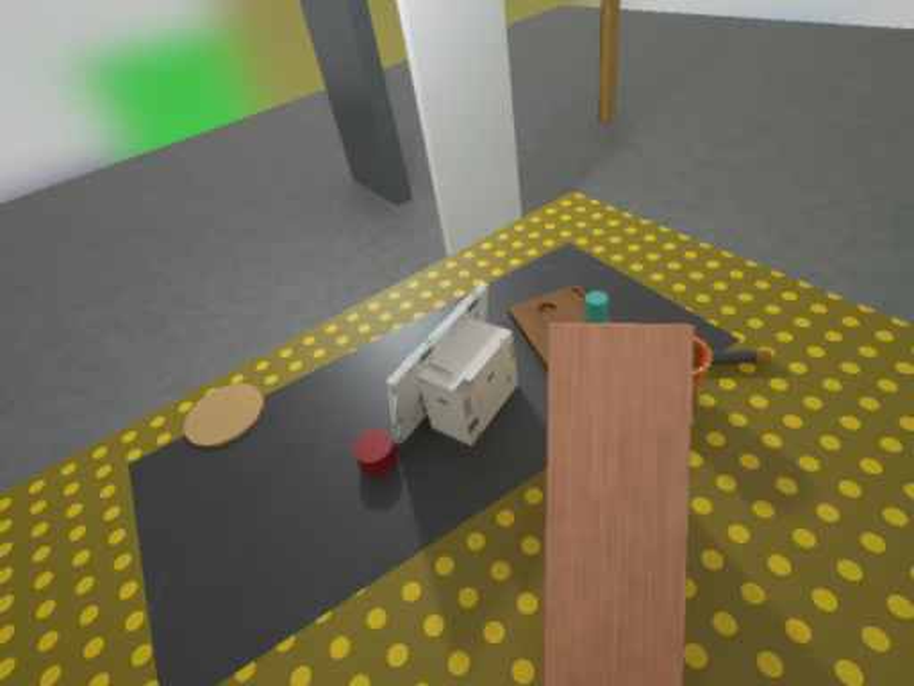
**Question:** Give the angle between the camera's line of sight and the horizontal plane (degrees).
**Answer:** Approximately 41 deg

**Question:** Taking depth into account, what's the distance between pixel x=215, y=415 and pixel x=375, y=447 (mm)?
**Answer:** Approximately 214 millimeters

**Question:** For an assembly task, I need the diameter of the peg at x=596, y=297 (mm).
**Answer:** Approximately 22 millimeters

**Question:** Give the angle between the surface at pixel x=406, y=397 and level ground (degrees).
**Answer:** Approximately 78 deg

